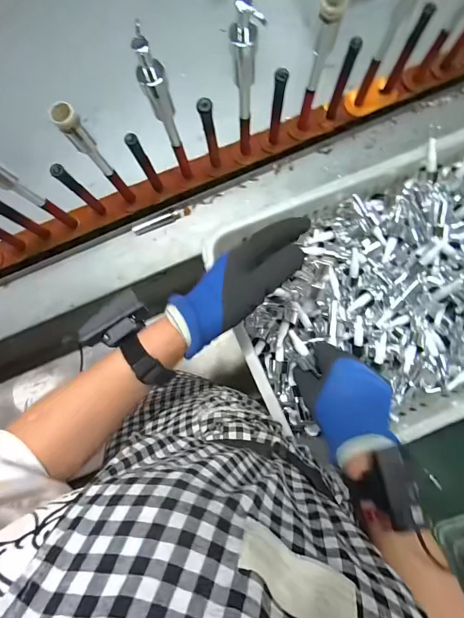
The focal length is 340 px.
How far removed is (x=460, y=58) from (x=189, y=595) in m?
0.78

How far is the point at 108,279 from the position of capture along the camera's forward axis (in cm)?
60.8

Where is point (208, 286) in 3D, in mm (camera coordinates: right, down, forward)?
(-24, -23, 342)

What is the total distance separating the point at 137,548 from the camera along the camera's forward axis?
163mm

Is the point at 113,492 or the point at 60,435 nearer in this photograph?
the point at 113,492

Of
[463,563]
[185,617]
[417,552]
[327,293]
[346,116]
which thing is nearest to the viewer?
[185,617]

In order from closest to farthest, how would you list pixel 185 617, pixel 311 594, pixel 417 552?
pixel 185 617 < pixel 311 594 < pixel 417 552

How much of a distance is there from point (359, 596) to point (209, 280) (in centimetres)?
26.1

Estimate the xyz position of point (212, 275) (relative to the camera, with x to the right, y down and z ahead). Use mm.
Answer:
(-20, -34, 347)

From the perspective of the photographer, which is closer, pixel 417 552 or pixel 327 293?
pixel 417 552

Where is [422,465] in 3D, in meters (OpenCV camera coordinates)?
(0.746, 0.613, 1.338)

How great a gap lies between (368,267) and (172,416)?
0.35 metres

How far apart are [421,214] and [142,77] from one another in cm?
40.4

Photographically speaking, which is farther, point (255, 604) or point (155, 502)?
point (155, 502)

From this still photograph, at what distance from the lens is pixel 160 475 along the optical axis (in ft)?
0.68

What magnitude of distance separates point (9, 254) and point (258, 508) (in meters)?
0.57

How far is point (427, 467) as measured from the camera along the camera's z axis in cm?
132.7

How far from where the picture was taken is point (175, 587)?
0.503ft

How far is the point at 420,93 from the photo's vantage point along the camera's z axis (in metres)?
0.59

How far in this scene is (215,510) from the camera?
0.611 ft

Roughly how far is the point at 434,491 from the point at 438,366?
1144 millimetres

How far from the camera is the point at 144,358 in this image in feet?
1.09

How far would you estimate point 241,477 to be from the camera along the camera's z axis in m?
0.25
